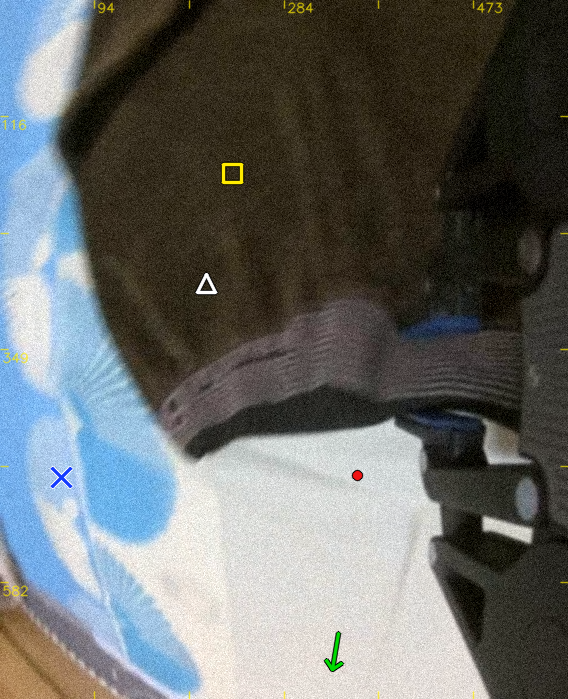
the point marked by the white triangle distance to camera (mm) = 237
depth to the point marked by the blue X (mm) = 427
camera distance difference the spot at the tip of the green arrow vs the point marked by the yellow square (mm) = 53
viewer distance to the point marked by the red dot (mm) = 231
